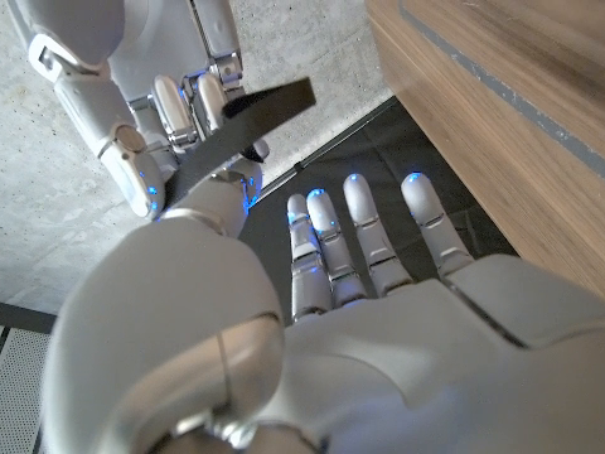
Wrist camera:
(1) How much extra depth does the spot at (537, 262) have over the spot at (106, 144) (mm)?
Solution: 270mm
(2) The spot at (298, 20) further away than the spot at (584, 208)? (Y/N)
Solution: Y
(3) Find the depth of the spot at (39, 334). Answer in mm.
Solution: 1112mm
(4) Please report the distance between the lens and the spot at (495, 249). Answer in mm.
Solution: 507mm
